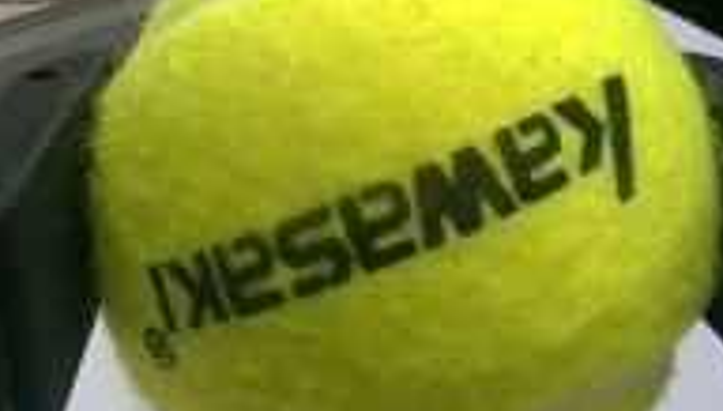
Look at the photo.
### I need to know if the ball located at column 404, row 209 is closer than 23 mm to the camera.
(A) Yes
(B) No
(B) No

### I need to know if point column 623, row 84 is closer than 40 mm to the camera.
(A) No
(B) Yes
(A) No

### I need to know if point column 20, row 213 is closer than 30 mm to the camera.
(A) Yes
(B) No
(B) No

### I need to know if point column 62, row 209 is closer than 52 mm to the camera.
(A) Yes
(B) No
(B) No

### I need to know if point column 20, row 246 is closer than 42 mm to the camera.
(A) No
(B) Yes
(A) No

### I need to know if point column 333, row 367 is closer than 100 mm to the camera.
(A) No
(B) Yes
(B) Yes

